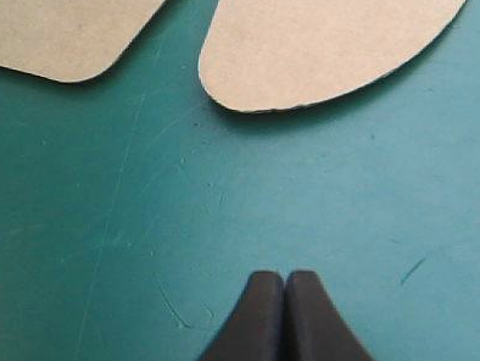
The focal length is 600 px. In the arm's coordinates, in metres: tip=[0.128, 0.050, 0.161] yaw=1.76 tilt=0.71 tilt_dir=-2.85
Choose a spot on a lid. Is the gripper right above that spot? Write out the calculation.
Lid: pixel (352, 0)
Where the gripper would land: (300, 337)
Gap right in the picture ≈ 0.020 m
Gap up in the picture ≈ 0.125 m
Picture right, in the arm's axes = (cos(yaw), sin(yaw)) = (cos(1.76), sin(1.76)) = (-0.188, 0.982)
Picture up, in the arm's axes = (-sin(yaw), cos(yaw)) = (-0.982, -0.188)
Move = gap right * picture right + gap up * picture up = 0.020 * (-0.188, 0.982) + 0.125 * (-0.982, -0.188) = (-0.127, -0.004) m
Target = tip + move = (0.128, 0.050) + (-0.127, -0.004) = (0.001, 0.046) m
Distance to move = sqrt((-0.127)^2 + (-0.004)^2) = 0.127 m
Lined up (within 0.02 m)? 0.127 >= 0.02, so no
